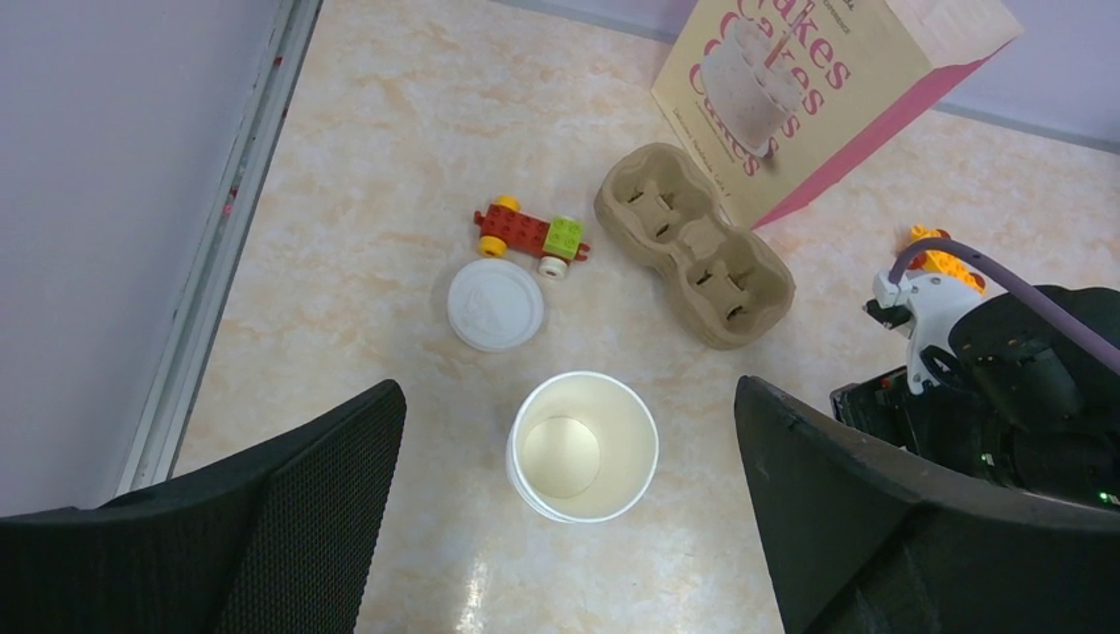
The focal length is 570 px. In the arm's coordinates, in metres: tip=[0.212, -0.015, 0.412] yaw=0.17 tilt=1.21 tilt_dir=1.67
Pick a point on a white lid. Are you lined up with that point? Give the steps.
White lid: at (495, 303)
Going straight down, the gripper lands at: (506, 459)
Offset right in the image: about -0.001 m
Offset up in the image: about 0.164 m
Image right, in the arm's axes = (cos(yaw), sin(yaw)) = (cos(0.17), sin(0.17)) = (0.986, 0.169)
Image up, in the arm's axes = (-sin(yaw), cos(yaw)) = (-0.169, 0.986)
Move = offset right * image right + offset up * image up = -0.001 * (0.986, 0.169) + 0.164 * (-0.169, 0.986) = (-0.029, 0.162) m
New position = tip + move = (0.212, -0.015) + (-0.029, 0.162) = (0.183, 0.147) m
Distance to move = sqrt((-0.029)^2 + 0.162^2) = 0.165 m
Lined up (within 0.02 m)? 0.165 >= 0.02, so no
